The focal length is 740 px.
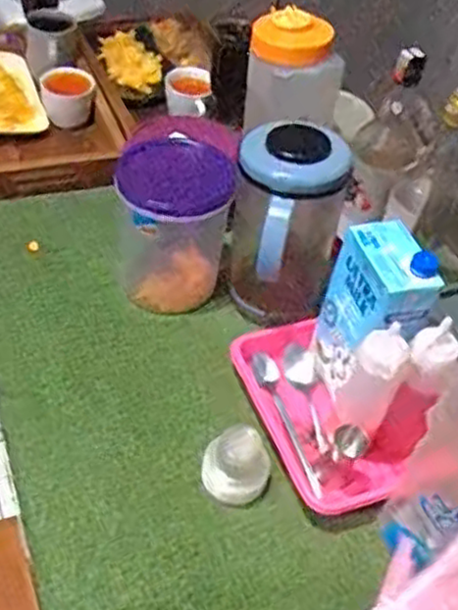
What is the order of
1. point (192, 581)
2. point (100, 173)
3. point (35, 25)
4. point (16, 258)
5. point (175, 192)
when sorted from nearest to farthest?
point (192, 581), point (175, 192), point (16, 258), point (100, 173), point (35, 25)

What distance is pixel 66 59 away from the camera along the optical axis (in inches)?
48.64

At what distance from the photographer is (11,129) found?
1.10 m

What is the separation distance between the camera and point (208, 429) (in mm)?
793

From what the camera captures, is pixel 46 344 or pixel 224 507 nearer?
pixel 224 507

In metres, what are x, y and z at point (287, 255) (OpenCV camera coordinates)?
(0.071, -0.060, 0.898)

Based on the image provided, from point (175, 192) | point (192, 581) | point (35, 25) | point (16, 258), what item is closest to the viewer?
point (192, 581)

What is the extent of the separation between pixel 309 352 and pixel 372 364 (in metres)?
0.15

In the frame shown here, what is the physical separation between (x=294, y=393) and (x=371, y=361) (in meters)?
0.16

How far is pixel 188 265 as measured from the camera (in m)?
0.93

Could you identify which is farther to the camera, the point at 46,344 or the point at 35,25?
the point at 35,25

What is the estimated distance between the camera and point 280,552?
0.70 meters

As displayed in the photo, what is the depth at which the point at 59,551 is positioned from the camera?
2.229ft

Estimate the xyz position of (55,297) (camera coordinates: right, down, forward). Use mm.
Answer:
(-215, -9, 903)

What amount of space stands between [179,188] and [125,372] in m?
0.22

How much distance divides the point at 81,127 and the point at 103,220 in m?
0.21

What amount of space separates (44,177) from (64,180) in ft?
0.09

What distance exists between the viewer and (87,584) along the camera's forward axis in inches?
26.21

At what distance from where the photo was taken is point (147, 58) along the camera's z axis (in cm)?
126.3

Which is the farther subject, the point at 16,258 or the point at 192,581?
the point at 16,258

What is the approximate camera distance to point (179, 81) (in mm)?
1147

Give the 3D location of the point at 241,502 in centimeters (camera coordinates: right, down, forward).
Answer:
(1.2, 19.4, 73.4)

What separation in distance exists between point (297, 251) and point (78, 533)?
41.5 centimetres
